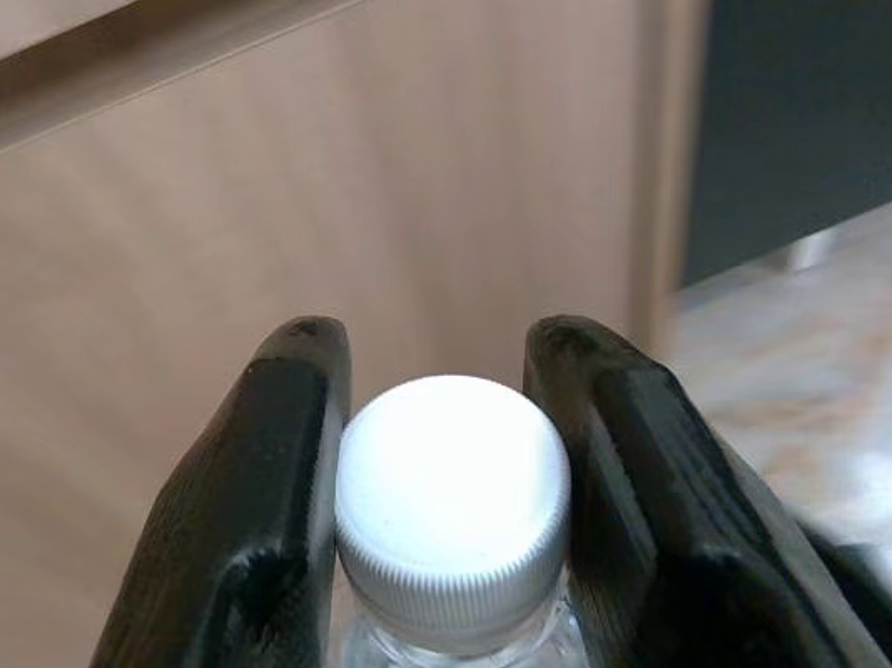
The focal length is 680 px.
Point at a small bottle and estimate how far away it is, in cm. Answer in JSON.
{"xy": [455, 480], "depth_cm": 7.4}
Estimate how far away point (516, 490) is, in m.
0.073
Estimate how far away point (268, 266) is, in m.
0.245
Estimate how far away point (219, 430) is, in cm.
6.8
